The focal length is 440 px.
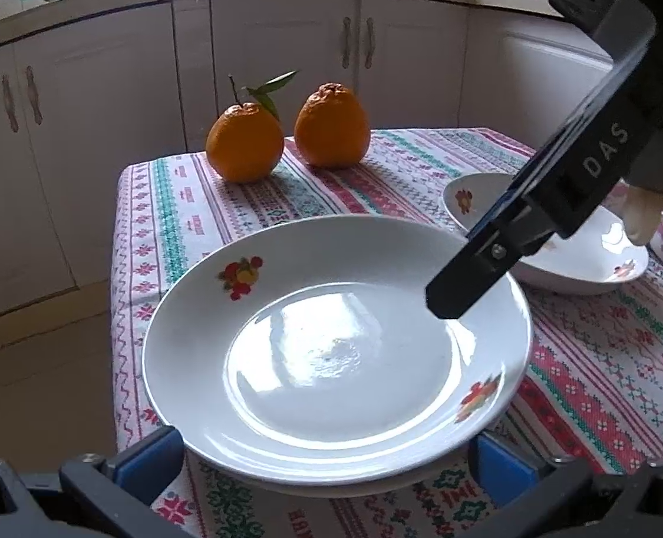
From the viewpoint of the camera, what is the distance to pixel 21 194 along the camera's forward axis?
33.29 inches

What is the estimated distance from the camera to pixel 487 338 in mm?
173

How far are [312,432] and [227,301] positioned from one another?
9.3 centimetres

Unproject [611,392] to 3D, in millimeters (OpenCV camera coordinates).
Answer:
(162, 65, 208)

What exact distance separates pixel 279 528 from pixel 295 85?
1063 millimetres

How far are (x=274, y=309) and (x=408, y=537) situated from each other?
0.433 ft

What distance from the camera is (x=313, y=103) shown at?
0.426 meters

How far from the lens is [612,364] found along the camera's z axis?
0.746 feet

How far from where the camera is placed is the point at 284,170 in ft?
1.526

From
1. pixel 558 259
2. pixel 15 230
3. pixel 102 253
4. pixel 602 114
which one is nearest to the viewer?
pixel 602 114

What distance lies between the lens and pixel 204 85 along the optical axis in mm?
948

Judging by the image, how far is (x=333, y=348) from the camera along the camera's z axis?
0.197 metres

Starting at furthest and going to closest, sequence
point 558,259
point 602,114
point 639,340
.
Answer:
point 558,259, point 639,340, point 602,114

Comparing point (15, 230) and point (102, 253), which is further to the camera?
point (102, 253)

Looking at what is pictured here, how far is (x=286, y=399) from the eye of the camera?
0.586 ft

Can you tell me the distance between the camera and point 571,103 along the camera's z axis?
2.974 ft

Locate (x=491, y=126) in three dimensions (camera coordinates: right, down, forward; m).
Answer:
(0.466, -0.431, 1.196)

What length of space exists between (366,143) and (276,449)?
1.210 ft

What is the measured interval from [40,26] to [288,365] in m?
0.957

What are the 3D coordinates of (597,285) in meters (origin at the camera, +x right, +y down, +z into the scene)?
(0.175, 0.006, 0.252)

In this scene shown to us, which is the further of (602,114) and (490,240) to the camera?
(490,240)

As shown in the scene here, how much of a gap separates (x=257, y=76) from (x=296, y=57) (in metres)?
0.109

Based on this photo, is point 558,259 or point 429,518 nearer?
point 429,518
